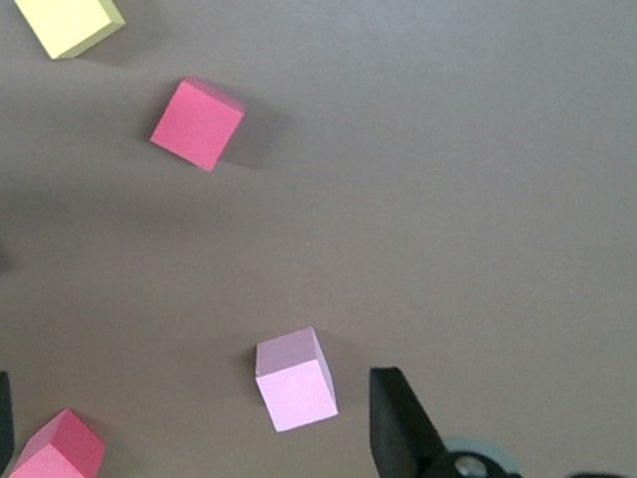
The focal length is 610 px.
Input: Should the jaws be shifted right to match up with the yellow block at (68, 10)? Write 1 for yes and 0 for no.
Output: 0
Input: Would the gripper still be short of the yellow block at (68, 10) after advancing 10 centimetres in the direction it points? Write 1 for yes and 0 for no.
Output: 1
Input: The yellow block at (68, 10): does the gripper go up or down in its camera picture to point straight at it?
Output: up
